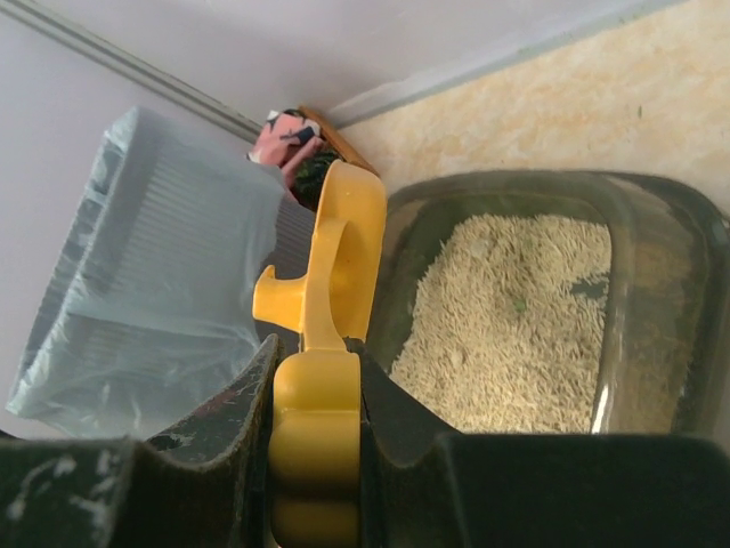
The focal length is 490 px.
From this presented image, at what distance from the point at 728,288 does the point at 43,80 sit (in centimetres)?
89.5

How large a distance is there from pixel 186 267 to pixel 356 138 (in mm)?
449

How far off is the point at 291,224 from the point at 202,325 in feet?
0.354

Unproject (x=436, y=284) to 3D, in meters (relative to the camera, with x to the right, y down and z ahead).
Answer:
(0.062, 0.010, 0.439)

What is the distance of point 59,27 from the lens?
734 millimetres

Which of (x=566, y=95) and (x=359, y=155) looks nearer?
(x=566, y=95)

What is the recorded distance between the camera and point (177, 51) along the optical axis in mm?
754

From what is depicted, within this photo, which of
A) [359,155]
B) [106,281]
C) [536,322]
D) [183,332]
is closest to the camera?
[106,281]

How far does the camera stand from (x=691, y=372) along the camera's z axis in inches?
9.50

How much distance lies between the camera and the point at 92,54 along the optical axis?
768 mm

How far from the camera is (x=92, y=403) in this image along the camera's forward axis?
1.050 feet

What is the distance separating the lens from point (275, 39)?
2.171ft

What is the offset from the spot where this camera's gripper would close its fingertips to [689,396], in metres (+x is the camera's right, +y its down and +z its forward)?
(0.165, 0.036, 0.091)

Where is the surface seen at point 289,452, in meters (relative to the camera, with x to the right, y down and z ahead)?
(-0.014, 0.033, 0.090)

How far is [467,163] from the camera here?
0.515 m

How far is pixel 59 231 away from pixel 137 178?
561mm

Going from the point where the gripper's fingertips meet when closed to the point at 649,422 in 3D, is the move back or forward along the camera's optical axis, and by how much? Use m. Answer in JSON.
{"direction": "forward", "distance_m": 0.087}

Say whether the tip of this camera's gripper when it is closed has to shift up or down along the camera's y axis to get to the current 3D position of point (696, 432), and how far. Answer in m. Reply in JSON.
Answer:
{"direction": "down", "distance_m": 0.051}

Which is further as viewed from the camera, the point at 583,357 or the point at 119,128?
the point at 119,128

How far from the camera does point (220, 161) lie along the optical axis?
0.365 m

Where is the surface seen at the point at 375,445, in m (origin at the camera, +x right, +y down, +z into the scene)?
(0.002, 0.027, 0.076)

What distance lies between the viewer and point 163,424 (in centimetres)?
35.0

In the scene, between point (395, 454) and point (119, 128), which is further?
point (119, 128)

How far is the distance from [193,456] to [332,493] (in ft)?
0.106

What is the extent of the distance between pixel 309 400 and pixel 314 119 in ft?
2.376

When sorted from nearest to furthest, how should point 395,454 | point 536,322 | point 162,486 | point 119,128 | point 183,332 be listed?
point 162,486, point 395,454, point 183,332, point 536,322, point 119,128

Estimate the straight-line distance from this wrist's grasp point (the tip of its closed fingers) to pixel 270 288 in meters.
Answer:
0.050
